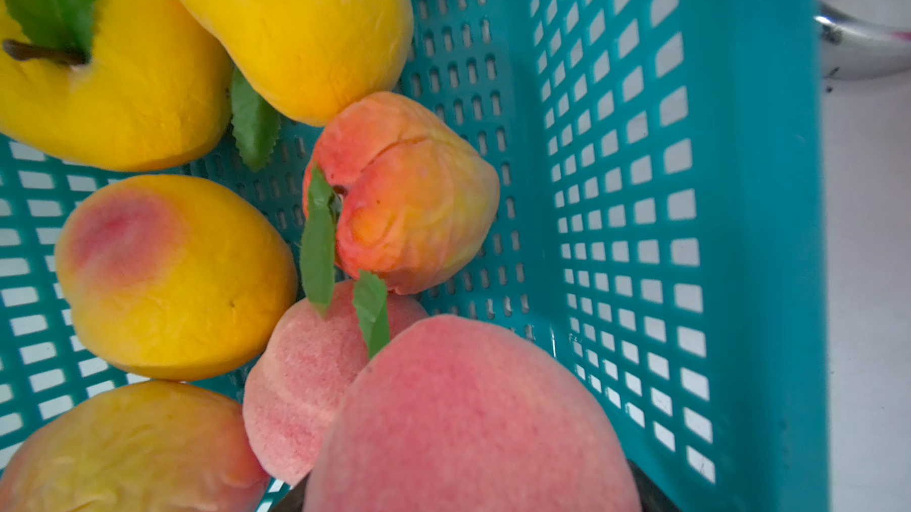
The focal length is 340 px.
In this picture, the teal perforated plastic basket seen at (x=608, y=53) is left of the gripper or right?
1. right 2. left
1
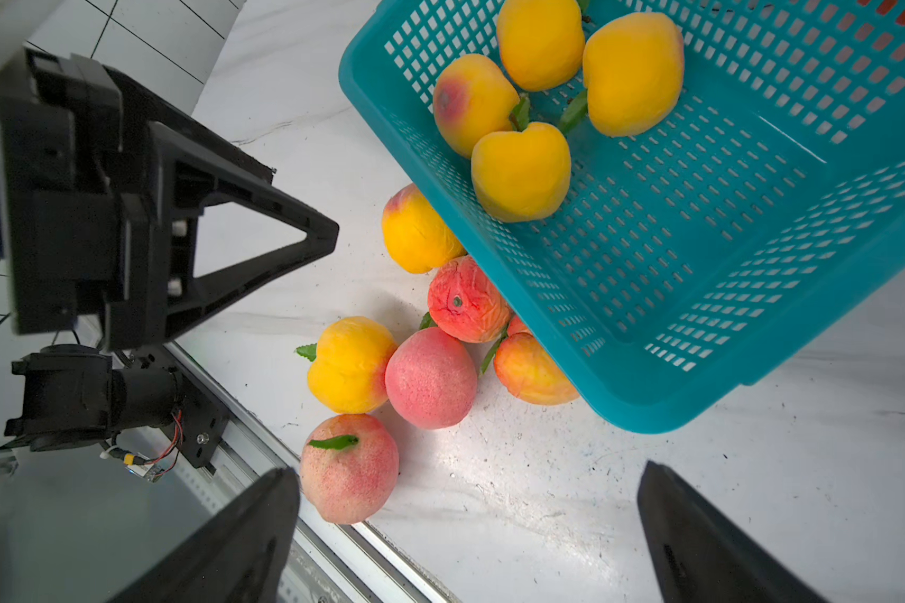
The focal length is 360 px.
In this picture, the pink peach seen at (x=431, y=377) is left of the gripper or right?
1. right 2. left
2
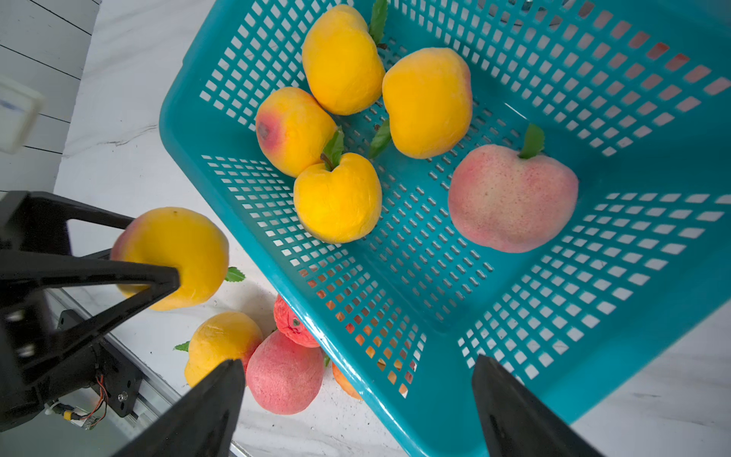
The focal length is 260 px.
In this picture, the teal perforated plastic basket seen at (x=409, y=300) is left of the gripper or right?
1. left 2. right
2
